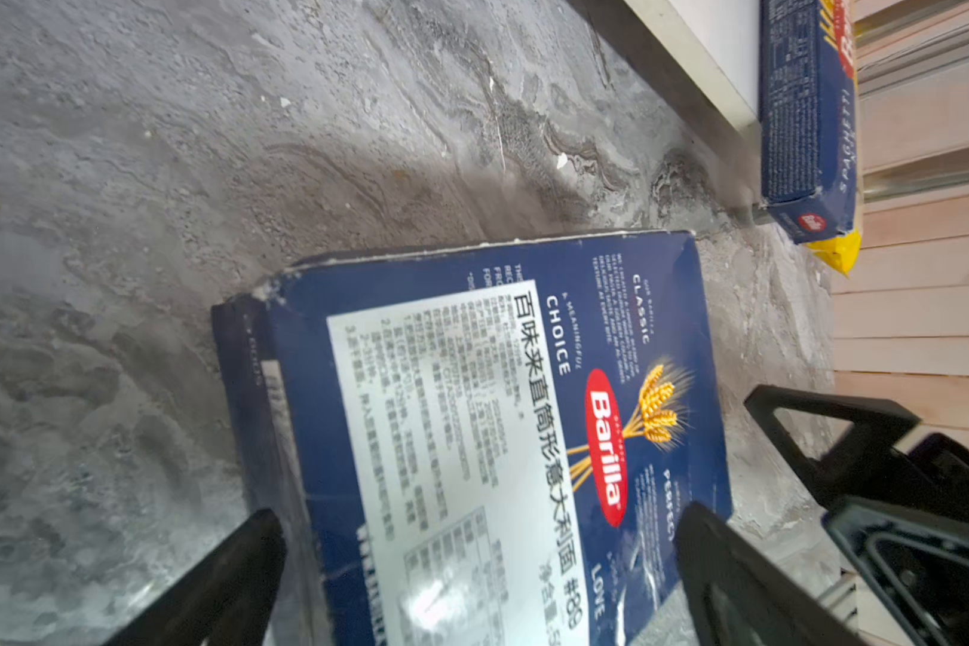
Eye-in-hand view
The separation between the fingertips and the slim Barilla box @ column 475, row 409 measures 0.026 meters.
